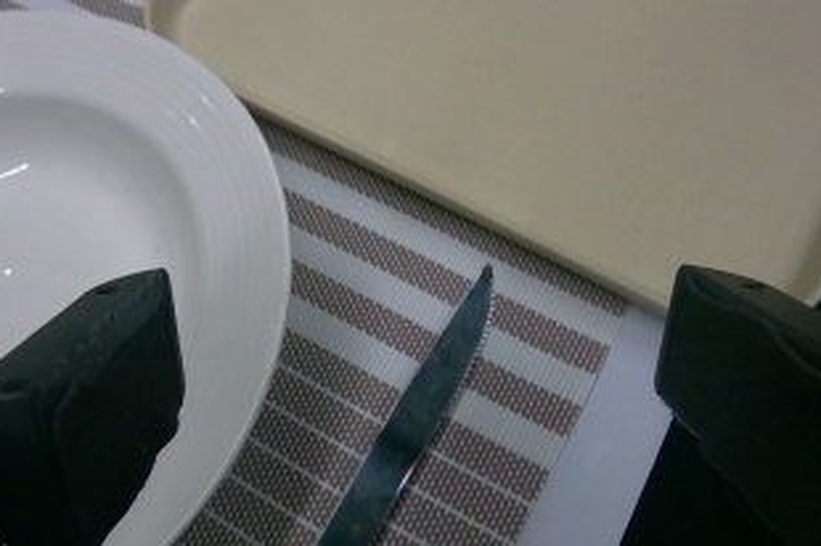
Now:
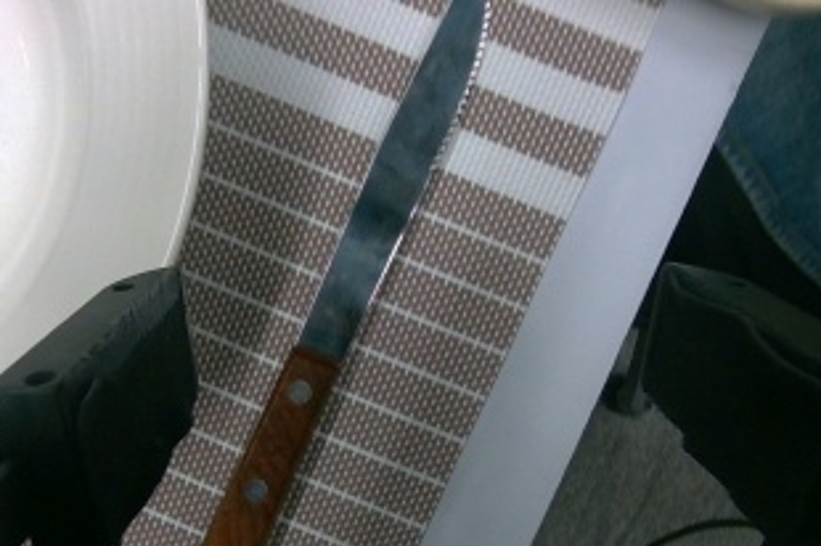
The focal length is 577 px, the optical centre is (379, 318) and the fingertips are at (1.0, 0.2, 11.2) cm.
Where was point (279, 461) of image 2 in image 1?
out of view
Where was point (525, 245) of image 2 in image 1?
[515, 488]
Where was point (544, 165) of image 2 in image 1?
[532, 424]
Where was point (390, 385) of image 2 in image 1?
out of view
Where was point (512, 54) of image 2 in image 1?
[509, 337]
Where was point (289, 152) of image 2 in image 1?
[331, 391]
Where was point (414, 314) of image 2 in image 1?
[416, 537]
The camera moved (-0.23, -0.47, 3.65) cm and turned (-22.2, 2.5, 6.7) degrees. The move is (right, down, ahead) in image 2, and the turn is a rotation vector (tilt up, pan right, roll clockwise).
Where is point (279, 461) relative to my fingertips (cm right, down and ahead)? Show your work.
Same point in image 1: out of view, so can't triangulate
Depth by eye ≈ 15.5 cm
Right of the camera = (x - centre x) × depth / focal length = (279 - 379) × 15.5 / 577 = -2.7 cm
Down from the camera = (y - centre y) × depth / focal length = (461 - 318) × 15.5 / 577 = 3.8 cm
Offset = (right, down, depth) - fingertips = (-2.7, 3.8, 15.5) - (1.0, 0.2, 11.2) = (-3.7, 3.6, 4.3) cm
Between the fingers? no
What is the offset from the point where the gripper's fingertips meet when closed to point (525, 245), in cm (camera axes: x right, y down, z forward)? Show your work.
Same point in image 1: (515, 488)
Lens distortion: small
With the camera's turn undone = (515, 488) rotated by (22.2, -2.5, -6.7) degrees = (490, 245)
Shift in x = 490 - 525 = -35 px
Pixels from centre = 490 - 379 = 111 px
Depth = (focal length × move right - pixels from centre × move ahead) / shift = (577 × (-0.23) - 111 × 3.65) / (-35) = (-132.71 - 405.15) / (-35) = -537.86 / (-35) = 15.4 cm
Right of the camera = (x - centre x) × depth / focal length = (525 - 379) × 15.4 / 577 = 3.9 cm
Down from the camera = (y - centre y) × depth / focal length = (245 - 318) × 15.4 / 577 = -1.9 cm
Offset = (right, down, depth) - fingertips = (3.9, -1.9, 15.4) - (1.0, 0.2, 11.2) = (2.9, -2.1, 4.2) cm
Between the fingers? no
